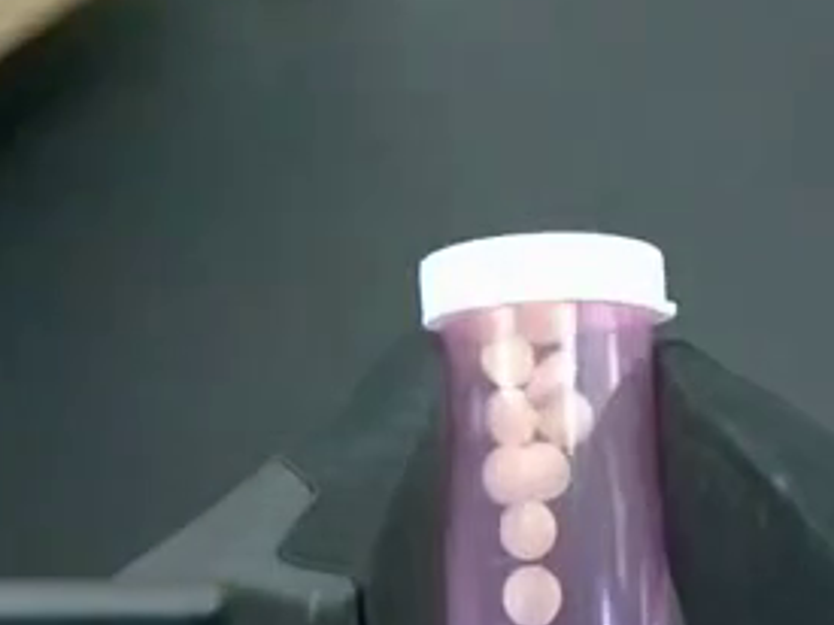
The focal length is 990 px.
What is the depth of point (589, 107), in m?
0.186
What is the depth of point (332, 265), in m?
0.167
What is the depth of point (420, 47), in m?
0.188
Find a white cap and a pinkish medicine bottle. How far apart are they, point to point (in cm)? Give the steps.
White cap: pixel (501, 271), depth ~ 10.5 cm
Pinkish medicine bottle: pixel (550, 304), depth ~ 10.4 cm
Difference across the image ~ 0.6 cm
Depth difference = 10.5 - 10.4 = 0.1 cm
Distance = sqrt(difference across the image**2 + depth difference**2) = sqrt(0.6**2 + 0.1**2) = 0.6 cm
